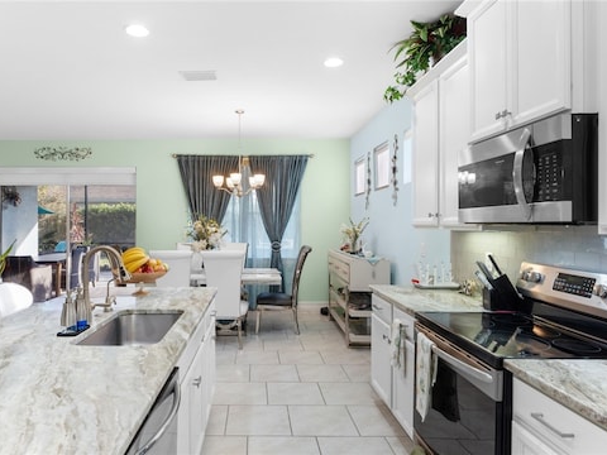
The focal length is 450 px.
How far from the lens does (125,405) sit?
1117 millimetres

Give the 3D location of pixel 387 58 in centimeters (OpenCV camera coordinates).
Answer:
(68, -136, 363)

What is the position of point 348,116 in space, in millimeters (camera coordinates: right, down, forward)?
(555, -1357, 5543)

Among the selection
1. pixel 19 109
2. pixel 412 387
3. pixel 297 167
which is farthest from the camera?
pixel 297 167

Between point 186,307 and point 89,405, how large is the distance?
1337mm

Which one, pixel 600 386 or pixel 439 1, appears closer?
pixel 600 386

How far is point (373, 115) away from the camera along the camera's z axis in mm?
5439

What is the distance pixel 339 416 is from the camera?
310cm

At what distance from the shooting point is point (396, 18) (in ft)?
9.56

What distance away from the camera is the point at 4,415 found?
1045mm

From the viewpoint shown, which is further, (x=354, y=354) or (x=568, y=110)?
(x=354, y=354)

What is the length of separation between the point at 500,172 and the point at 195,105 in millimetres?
3881

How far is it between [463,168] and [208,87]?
2935 mm

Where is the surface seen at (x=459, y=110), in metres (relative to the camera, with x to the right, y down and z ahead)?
(0.88, -0.65, 2.51)

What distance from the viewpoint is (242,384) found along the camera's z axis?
3.72 meters

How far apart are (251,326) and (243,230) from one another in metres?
1.61

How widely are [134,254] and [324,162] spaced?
472 cm

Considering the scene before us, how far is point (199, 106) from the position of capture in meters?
5.11

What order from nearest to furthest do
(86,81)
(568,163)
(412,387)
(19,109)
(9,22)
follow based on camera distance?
(568,163)
(412,387)
(9,22)
(86,81)
(19,109)

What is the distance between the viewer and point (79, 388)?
1.22 m

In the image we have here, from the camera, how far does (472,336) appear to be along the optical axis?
1.80 meters

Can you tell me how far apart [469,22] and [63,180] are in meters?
6.62

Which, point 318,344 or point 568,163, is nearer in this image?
point 568,163
